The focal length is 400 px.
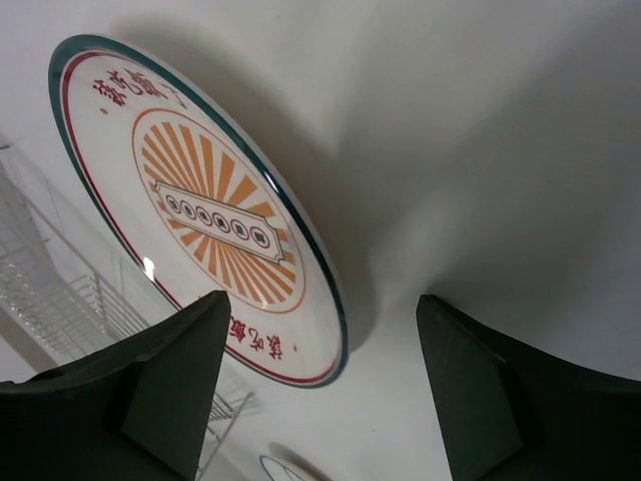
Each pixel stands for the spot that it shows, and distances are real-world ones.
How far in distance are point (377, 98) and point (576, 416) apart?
88mm

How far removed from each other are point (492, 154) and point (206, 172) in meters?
0.127

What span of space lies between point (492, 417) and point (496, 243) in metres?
0.051

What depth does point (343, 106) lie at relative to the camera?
11.8cm

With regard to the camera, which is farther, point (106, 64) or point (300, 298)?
point (300, 298)

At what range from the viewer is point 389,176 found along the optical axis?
0.124 metres

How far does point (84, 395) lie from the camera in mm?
61

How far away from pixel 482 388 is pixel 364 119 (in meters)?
0.079

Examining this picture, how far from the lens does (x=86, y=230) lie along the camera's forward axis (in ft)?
1.342

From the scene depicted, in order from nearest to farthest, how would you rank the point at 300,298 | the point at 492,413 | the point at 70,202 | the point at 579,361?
the point at 492,413 → the point at 579,361 → the point at 300,298 → the point at 70,202

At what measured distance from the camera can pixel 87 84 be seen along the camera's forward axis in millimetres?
173

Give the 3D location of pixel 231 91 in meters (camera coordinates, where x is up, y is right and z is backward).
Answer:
(0.056, -0.035, -0.144)

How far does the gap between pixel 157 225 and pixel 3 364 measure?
94.0cm

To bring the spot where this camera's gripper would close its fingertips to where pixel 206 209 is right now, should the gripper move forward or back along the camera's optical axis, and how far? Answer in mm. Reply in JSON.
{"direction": "forward", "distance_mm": 56}

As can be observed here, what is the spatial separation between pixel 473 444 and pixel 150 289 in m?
0.364

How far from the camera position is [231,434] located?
625 millimetres

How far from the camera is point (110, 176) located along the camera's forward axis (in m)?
0.234

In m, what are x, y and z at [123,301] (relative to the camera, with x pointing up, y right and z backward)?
(-0.073, -0.268, -0.513)

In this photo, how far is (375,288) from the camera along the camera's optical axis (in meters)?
0.163

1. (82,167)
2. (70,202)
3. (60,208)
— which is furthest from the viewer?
(60,208)

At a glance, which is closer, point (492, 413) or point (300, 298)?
point (492, 413)

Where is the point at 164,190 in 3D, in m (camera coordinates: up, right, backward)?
(0.031, -0.092, -0.220)

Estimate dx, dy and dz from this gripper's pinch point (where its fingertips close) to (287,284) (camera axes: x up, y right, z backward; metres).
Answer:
(0.002, -0.017, -0.048)

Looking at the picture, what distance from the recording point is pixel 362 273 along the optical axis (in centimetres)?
16.2

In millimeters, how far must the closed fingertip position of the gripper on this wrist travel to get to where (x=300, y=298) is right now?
49

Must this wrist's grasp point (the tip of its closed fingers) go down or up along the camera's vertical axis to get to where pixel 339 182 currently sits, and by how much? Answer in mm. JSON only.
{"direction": "up", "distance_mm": 44}
